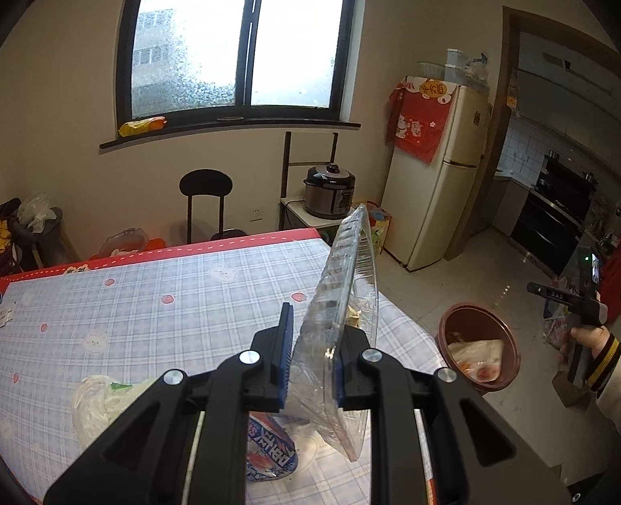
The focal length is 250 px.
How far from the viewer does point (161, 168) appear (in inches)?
41.09

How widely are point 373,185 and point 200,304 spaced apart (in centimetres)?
172.4

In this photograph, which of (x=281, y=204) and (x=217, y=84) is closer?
(x=217, y=84)

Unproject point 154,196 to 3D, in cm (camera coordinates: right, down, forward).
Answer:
(-83.2, -29.5, 110.6)

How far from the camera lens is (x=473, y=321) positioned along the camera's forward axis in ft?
1.784

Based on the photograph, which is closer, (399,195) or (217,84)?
(217,84)

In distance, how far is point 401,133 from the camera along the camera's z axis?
146.5cm

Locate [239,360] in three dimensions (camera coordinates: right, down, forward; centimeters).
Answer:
(-2.3, 3.5, 7.3)

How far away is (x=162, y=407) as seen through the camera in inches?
1.90

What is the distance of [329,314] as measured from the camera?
3.85 inches

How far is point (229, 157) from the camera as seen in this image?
1228 mm

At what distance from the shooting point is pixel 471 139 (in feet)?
3.956

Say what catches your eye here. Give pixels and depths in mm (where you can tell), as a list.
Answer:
- clear plastic clamshell container [342,317]
- white plastic bag [104,397]
- checked table [148,305]: 406 mm
- bin [478,347]: 482 mm
- black chair [206,183]: 938 mm
- blue-red printed wrapper [270,453]: 219 mm

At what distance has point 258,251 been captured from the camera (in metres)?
0.584

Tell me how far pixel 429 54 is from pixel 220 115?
170.5 centimetres

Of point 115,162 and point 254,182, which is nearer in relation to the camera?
point 115,162

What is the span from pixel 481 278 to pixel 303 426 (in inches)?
83.72

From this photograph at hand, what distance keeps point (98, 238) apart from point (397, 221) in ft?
6.484
